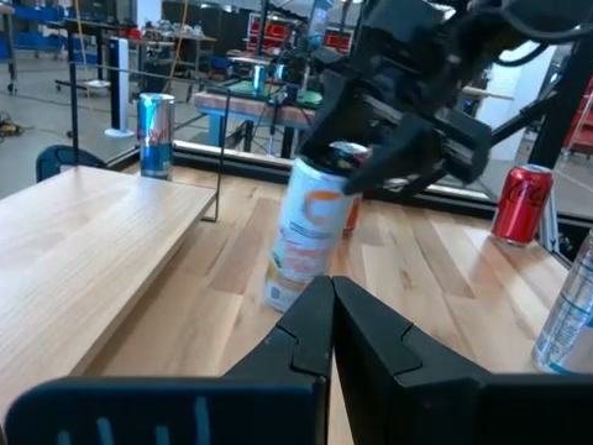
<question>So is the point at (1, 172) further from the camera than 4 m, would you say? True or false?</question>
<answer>False.</answer>
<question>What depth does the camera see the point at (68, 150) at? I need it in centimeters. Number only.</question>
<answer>62.3</answer>
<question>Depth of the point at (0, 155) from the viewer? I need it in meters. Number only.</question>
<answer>3.226</answer>
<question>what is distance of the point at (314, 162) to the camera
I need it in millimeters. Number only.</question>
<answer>330</answer>
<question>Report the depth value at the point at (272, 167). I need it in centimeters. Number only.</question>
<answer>80.5</answer>
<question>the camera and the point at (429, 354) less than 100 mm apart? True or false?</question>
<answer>True.</answer>
